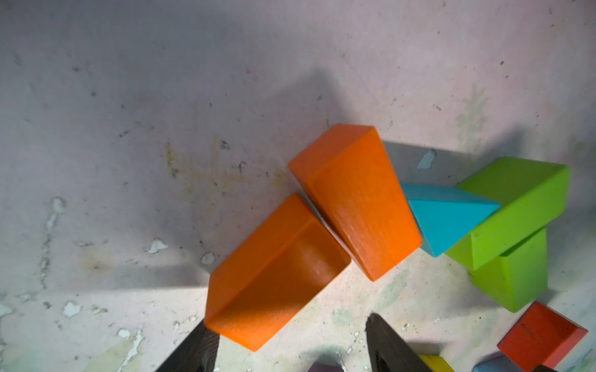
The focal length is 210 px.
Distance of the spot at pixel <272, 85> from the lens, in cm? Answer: Around 8.4 centimetres
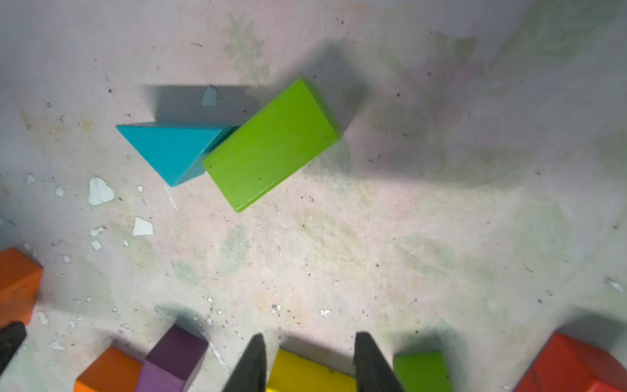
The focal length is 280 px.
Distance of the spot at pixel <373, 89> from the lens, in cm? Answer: Around 14.0 centimetres
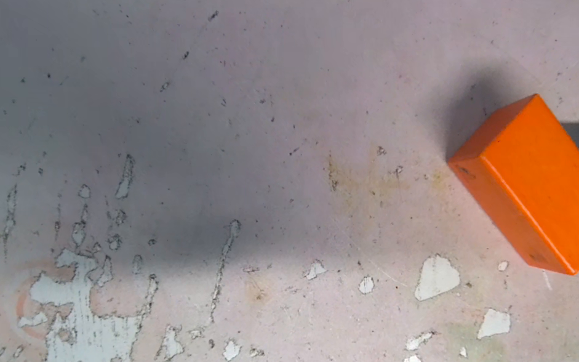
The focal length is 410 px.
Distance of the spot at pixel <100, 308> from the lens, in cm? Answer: Around 16.8 centimetres
